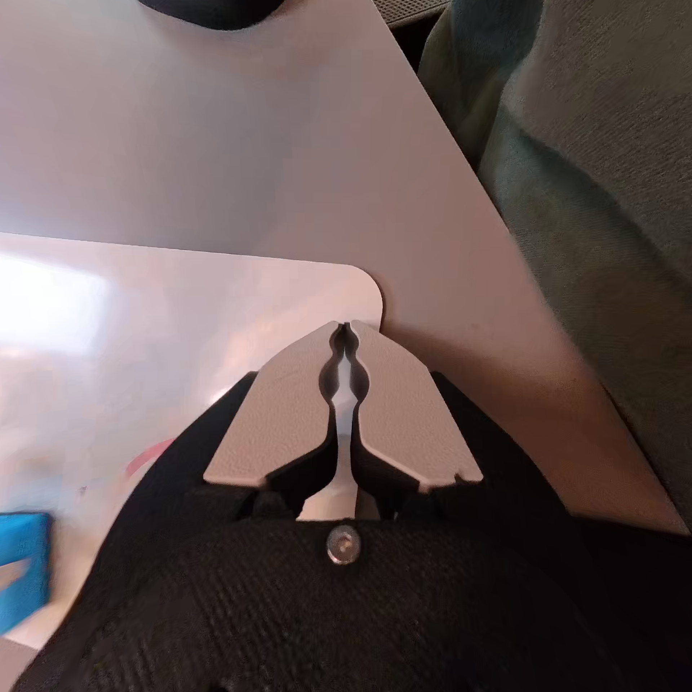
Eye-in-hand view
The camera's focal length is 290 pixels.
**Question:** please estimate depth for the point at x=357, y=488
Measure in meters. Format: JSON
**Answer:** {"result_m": 0.144}

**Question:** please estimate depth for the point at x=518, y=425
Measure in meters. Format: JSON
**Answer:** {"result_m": 0.135}

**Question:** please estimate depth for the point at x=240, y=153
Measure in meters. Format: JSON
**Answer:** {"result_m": 0.165}

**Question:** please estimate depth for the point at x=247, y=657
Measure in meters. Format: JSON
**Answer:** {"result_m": 0.038}

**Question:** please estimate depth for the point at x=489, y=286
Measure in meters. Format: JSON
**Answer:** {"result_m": 0.141}

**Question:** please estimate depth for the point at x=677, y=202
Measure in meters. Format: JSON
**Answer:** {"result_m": 0.093}

